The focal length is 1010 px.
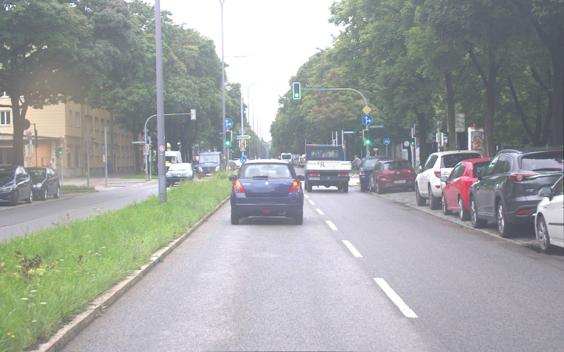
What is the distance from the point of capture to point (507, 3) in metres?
24.8

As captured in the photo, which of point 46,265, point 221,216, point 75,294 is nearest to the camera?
point 75,294

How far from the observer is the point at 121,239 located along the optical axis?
44.5 feet

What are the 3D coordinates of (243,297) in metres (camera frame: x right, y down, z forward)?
(-0.41, 1.37, 11.05)

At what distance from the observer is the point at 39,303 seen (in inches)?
306

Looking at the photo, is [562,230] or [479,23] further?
[479,23]

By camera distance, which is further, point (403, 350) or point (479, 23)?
point (479, 23)

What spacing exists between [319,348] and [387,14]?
3628cm

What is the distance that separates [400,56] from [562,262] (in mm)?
28896

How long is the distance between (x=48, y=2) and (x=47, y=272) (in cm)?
3182

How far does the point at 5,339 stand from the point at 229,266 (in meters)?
7.51

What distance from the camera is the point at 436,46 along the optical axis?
32026mm

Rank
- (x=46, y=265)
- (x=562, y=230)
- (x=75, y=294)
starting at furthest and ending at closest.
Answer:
(x=562, y=230) → (x=46, y=265) → (x=75, y=294)

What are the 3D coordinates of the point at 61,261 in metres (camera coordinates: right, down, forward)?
(-2.47, 1.00, 11.39)

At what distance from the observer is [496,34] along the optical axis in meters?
27.2

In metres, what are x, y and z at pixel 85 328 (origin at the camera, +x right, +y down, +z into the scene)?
(-1.65, 1.32, 8.55)

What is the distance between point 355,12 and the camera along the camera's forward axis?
47588 millimetres

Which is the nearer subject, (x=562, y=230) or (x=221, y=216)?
(x=562, y=230)

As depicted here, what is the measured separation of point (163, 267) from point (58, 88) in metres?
34.4

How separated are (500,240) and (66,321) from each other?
12.3m

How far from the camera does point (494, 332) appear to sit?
29.5 ft

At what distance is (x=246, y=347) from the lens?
8.20 m

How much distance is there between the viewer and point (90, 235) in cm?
1404
